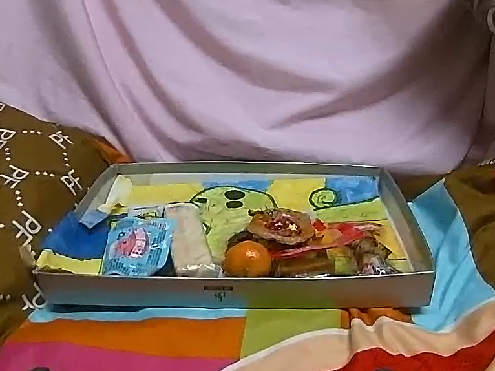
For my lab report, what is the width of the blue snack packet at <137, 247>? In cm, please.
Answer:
Best guess: 6.0 centimeters.
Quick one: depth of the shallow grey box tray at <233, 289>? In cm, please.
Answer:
Estimated at 38.7 centimeters.
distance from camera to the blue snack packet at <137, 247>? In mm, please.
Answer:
It's 430 millimeters away.
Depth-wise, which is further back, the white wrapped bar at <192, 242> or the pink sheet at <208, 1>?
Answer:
The pink sheet, by depth.
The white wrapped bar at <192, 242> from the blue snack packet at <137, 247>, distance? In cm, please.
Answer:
Straight line: 5.0 centimeters.
